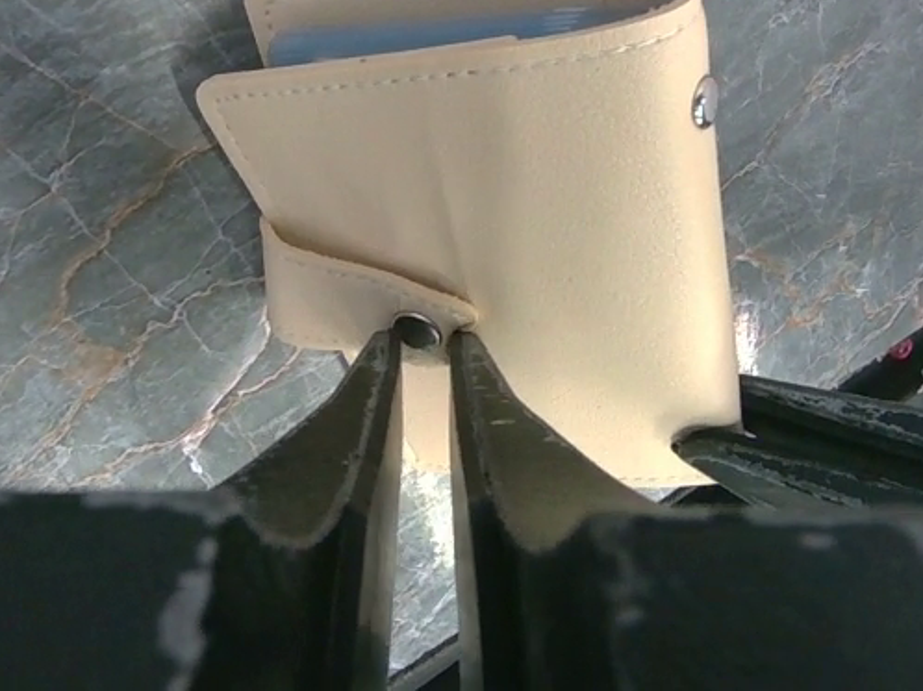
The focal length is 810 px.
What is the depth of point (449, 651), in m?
0.24
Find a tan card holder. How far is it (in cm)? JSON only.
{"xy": [479, 176], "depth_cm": 12.3}
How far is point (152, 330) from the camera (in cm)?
15.1
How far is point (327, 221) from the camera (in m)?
0.14
